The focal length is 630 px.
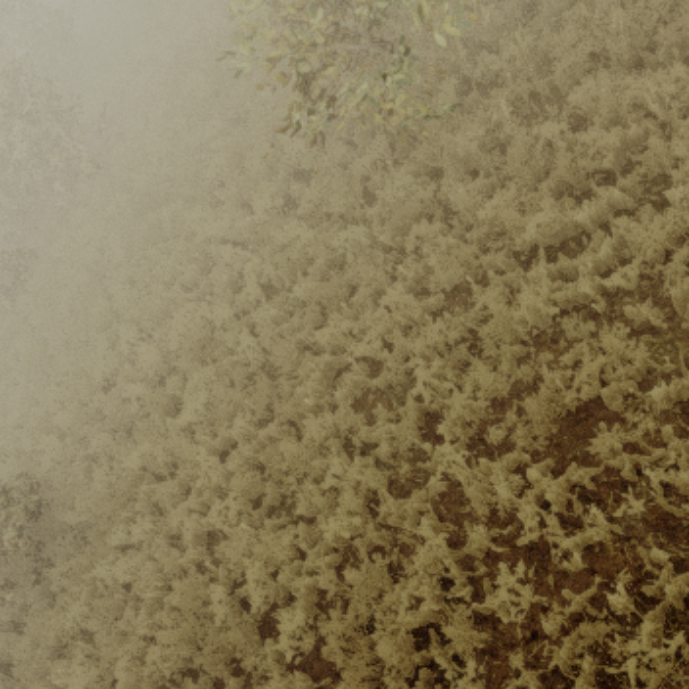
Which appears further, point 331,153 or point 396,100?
point 331,153

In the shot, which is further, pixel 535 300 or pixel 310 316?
pixel 310 316

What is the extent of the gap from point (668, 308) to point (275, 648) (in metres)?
5.41

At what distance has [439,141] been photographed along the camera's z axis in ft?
28.2

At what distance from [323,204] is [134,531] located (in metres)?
5.73

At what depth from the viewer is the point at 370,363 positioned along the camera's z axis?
8.43m

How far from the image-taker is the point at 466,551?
6.24m

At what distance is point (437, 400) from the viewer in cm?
733

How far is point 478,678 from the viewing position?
5.88 metres

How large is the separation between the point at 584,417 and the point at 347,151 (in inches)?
240

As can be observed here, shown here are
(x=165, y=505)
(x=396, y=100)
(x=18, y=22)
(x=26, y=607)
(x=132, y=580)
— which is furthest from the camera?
(x=18, y=22)

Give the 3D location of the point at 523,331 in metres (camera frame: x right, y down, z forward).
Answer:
(1.89, -0.12, 7.24)

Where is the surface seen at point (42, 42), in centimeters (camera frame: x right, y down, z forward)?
(-1101, -1098, 2187)

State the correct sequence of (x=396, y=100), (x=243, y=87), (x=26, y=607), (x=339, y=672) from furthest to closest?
(x=243, y=87), (x=26, y=607), (x=396, y=100), (x=339, y=672)

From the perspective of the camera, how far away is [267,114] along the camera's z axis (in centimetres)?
1289

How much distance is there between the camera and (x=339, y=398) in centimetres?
813

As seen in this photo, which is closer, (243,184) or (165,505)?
(165,505)

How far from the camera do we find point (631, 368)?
624cm

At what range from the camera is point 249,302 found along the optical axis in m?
10.4

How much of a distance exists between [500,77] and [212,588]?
25.2 feet

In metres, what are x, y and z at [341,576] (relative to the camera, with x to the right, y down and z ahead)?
(-0.06, 2.67, 7.16)

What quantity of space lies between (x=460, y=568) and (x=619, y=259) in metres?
3.61

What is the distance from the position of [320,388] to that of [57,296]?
32.2 feet
